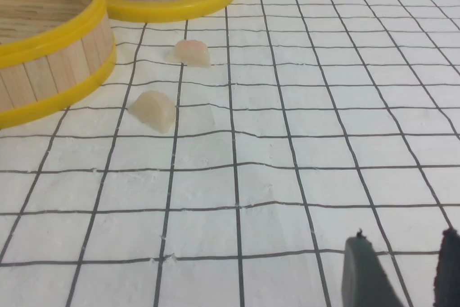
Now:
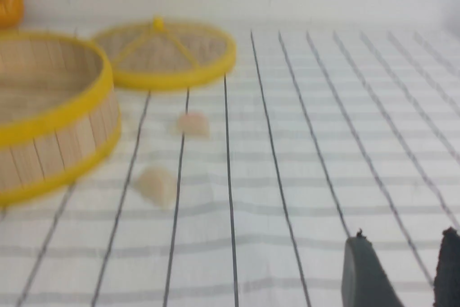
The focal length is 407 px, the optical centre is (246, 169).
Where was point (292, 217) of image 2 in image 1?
[296, 141]
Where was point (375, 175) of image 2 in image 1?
[384, 104]
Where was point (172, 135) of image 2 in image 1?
[170, 62]
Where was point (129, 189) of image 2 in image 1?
[126, 112]
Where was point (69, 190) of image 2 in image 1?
[64, 112]
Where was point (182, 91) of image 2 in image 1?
[181, 22]
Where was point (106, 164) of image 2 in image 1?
[102, 89]
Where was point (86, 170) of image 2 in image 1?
[81, 93]
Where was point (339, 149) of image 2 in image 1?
[346, 80]
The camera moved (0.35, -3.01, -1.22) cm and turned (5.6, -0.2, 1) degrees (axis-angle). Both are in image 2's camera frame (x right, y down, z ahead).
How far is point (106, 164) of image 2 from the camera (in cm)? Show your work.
In image 1: (102, 89)
Lens distortion: small
Without the rotation = (102, 89) rotated by (-5.6, 0.2, -1) degrees = (105, 132)
Parallax in y = 132 − 164 = -32 px
Pixels from centre = 132 − 169 = -37 px
Depth = (focal length × move down − pixels from centre × move ahead) / parallax = (407 × (-3.01) − (-37) × (-1.22)) / (-32) = (-1225.07 − 45.14) / (-32) = -1270.21 / (-32) = 39.7 cm
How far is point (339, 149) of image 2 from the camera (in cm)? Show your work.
In image 1: (346, 80)
Lens distortion: small
Without the rotation = (346, 80) rotated by (-5.6, 0.2, -1) degrees = (345, 119)
Parallax in y = 119 − 149 = -30 px
Pixels from centre = 119 − 169 = -50 px
Depth = (focal length × move down − pixels from centre × move ahead) / parallax = (407 × (-3.01) − (-50) × (-1.22)) / (-30) = (-1225.07 − 61) / (-30) = -1286.07 / (-30) = 42.9 cm
